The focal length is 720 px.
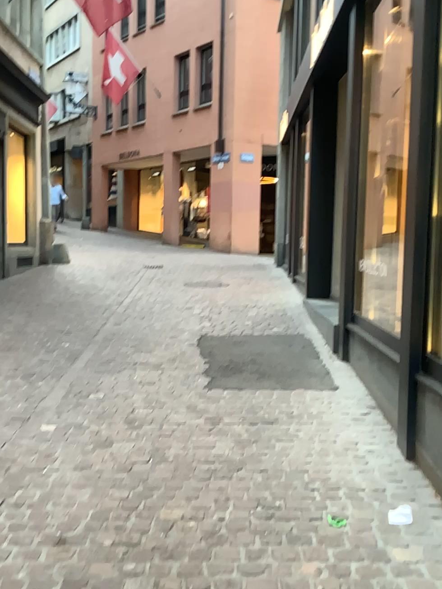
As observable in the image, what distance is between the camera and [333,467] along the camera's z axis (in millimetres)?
3605

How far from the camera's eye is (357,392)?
4.97 meters

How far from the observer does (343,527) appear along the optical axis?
9.65 ft

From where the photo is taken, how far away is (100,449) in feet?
12.6

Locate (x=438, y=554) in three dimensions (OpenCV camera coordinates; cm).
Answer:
(81, 97, 273)

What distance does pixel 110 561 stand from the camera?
2654mm

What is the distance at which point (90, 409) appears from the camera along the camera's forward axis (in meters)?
4.59

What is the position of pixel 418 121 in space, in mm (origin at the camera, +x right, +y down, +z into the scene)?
(934, -819, 3445)

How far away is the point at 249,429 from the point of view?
419 cm

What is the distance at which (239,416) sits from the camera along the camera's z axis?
14.6 ft

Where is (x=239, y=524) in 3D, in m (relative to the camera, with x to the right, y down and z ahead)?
(0.07, 0.95, 2.97)

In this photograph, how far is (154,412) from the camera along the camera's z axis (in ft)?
14.8

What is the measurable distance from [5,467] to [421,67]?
2.83 meters
